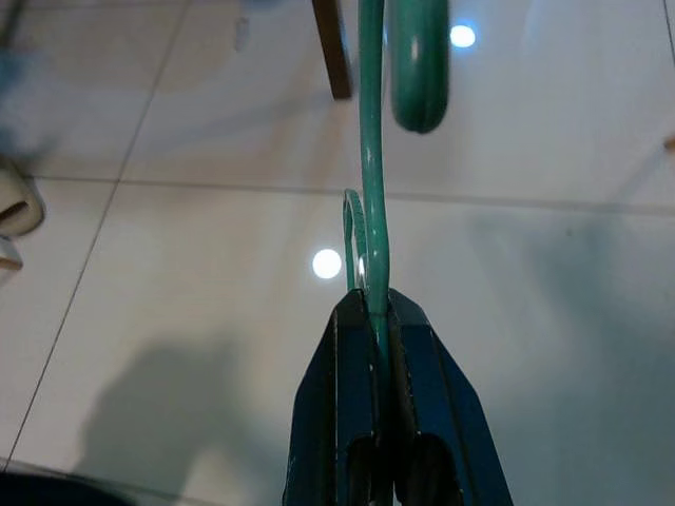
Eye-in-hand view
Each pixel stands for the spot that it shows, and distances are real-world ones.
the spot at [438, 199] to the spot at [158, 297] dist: 57 cm.
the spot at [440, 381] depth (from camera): 7 cm.
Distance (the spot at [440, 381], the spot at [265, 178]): 84 cm.
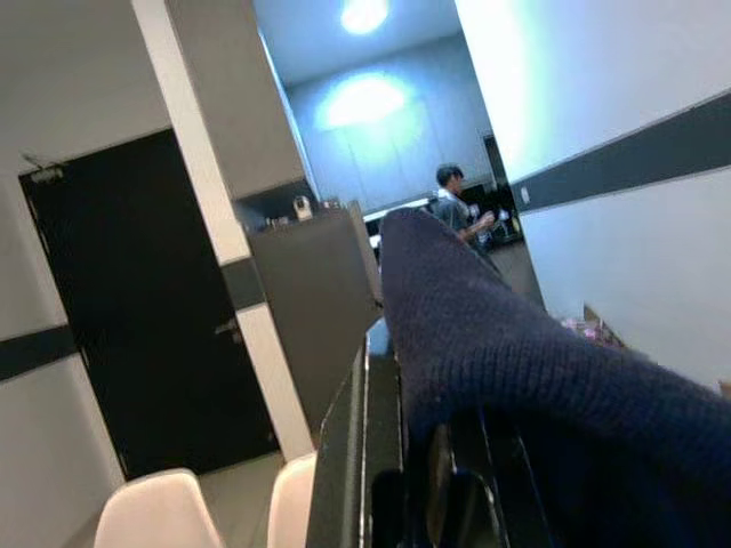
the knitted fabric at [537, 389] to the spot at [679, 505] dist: 3 cm.
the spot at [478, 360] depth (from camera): 7 cm.
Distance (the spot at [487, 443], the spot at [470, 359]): 1 cm.
